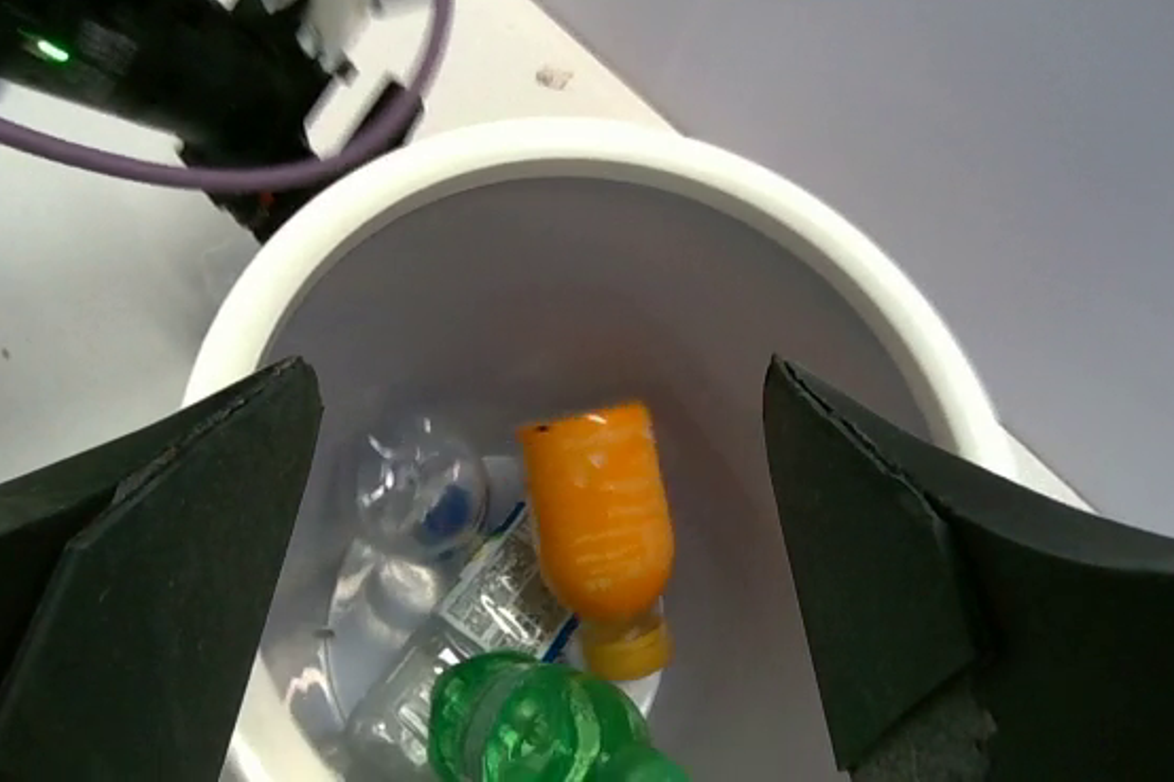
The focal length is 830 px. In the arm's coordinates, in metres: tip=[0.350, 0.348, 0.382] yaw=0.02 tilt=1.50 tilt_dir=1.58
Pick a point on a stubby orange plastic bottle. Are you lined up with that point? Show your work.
Stubby orange plastic bottle: at (607, 528)
Where the gripper would land if lowered vertically: (420, 678)
Gap right in the image ≈ 0.067 m
Gap up in the image ≈ 0.047 m
Image right, in the arm's axes = (cos(yaw), sin(yaw)) = (cos(0.02), sin(0.02)) = (1.000, 0.020)
Image up, in the arm's axes = (-sin(yaw), cos(yaw)) = (-0.020, 1.000)
Move = gap right × image right + gap up × image up = 0.067 × (1.000, 0.020) + 0.047 × (-0.020, 1.000) = (0.066, 0.048) m
Target = tip + move = (0.350, 0.348) + (0.066, 0.048) = (0.416, 0.396) m
Length of the move = √(0.066² + 0.048²) = 0.082 m
Lined up (within 0.02 m)? 0.082 ≥ 0.02, so no
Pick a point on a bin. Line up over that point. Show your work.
Bin: at (596, 157)
Where the gripper would land if lowered vertically: (420, 678)
Gap right in the image ≈ 0.032 m
Gap up in the image ≈ 0.139 m
Image right, in the arm's axes = (cos(yaw), sin(yaw)) = (cos(0.02), sin(0.02)) = (1.000, 0.020)
Image up, in the arm's axes = (-sin(yaw), cos(yaw)) = (-0.020, 1.000)
Move = gap right × image right + gap up × image up = 0.032 × (1.000, 0.020) + 0.139 × (-0.020, 1.000) = (0.029, 0.140) m
Target = tip + move = (0.350, 0.348) + (0.029, 0.140) = (0.379, 0.488) m
Length of the move = √(0.029² + 0.140²) = 0.143 m
Lined up to begin with (within 0.02 m)? 0.143 ≥ 0.02, so no
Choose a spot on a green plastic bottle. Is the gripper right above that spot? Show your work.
Green plastic bottle: at (532, 730)
Where the gripper would land if lowered vertically: (420, 678)
Gap right in the image ≈ 0.033 m
Gap up in the image ≈ -0.035 m
Image right, in the arm's axes = (cos(yaw), sin(yaw)) = (cos(0.02), sin(0.02)) = (1.000, 0.020)
Image up, in the arm's axes = (-sin(yaw), cos(yaw)) = (-0.020, 1.000)
Move = gap right × image right + gap up × image up = 0.033 × (1.000, 0.020) + (-0.035) × (-0.020, 1.000) = (0.034, -0.034) m
Target = tip + move = (0.350, 0.348) + (0.034, -0.034) = (0.384, 0.314) m
Length of the move = √(0.034² + (-0.034)²) = 0.048 m
Lined up (within 0.02 m)? 0.048 ≥ 0.02, so no
